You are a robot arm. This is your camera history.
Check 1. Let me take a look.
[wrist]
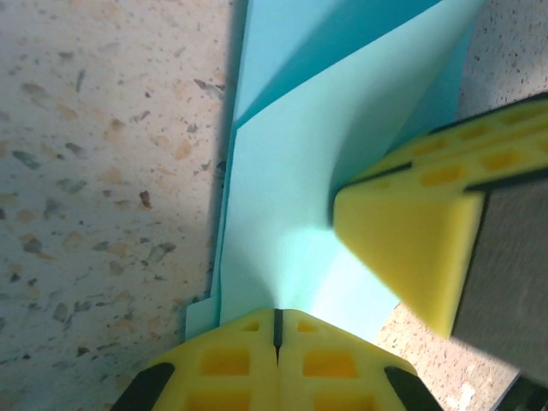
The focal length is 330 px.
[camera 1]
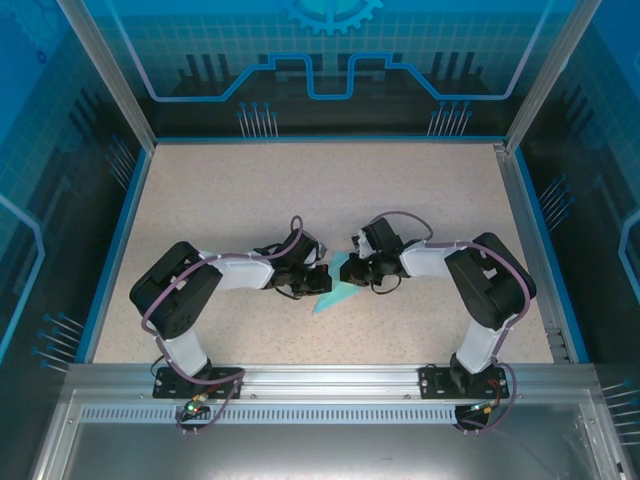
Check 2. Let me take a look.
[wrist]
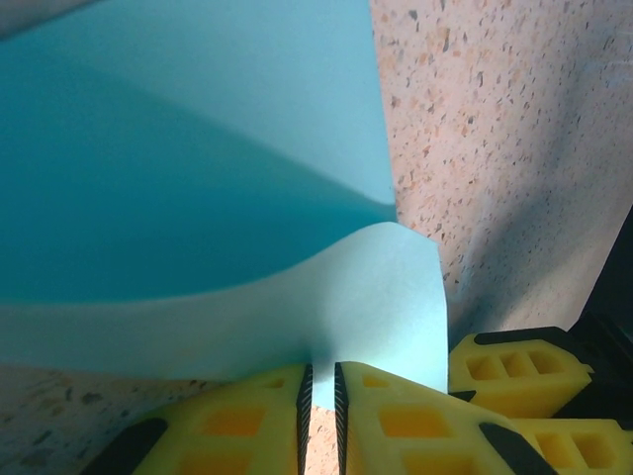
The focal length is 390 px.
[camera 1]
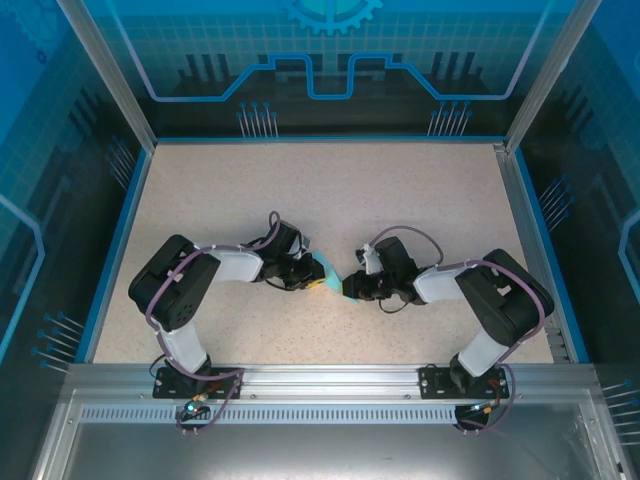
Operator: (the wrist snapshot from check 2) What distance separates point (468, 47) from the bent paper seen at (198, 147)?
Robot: around 7.3 centimetres
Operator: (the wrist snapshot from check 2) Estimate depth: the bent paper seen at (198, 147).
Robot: around 5.4 centimetres
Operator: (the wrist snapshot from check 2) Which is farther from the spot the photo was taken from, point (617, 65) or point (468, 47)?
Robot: point (617, 65)
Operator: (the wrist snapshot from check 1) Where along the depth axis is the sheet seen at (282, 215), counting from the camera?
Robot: around 8.6 centimetres
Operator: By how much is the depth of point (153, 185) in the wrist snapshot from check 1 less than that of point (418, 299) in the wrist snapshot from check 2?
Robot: 4.9 centimetres
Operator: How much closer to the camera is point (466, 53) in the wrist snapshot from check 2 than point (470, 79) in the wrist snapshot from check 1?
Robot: 3.4 centimetres
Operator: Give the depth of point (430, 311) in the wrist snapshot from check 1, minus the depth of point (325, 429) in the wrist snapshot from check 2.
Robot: -4.1 centimetres
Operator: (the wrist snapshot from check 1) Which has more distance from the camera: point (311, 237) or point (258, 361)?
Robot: point (311, 237)
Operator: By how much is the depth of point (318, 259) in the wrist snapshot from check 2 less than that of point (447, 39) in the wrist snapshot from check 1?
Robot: 3.0 centimetres
